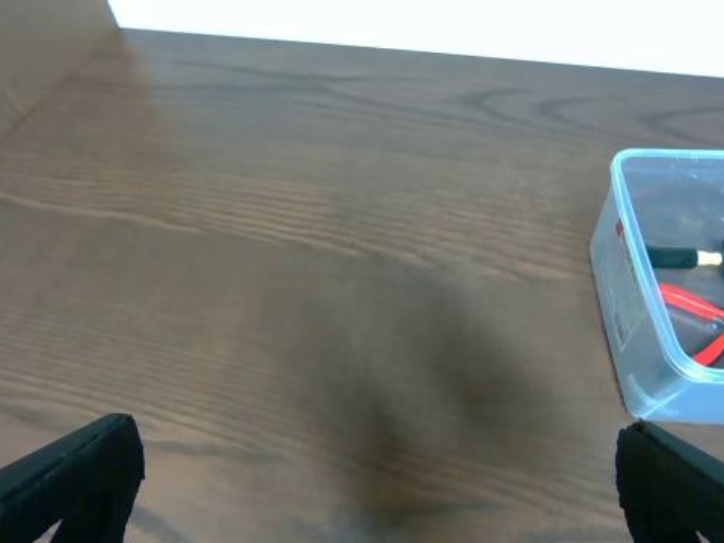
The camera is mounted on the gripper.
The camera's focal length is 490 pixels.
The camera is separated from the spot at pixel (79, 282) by 43.6cm.
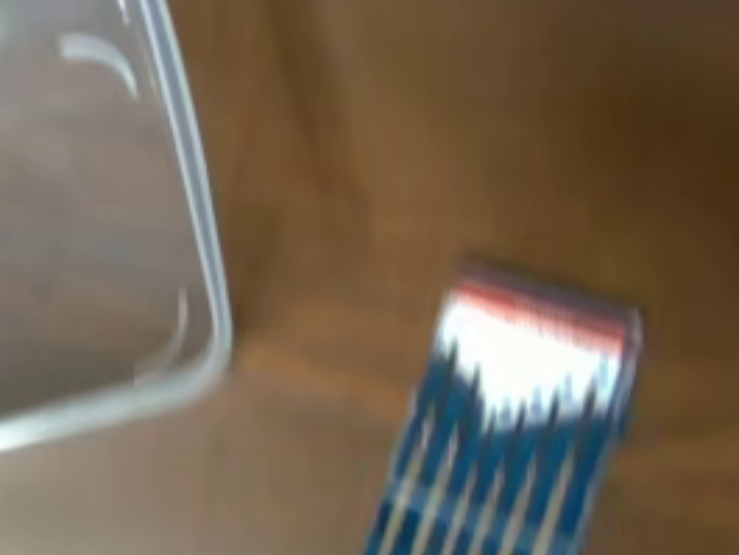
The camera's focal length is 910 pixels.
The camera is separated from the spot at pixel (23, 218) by 35.8cm.
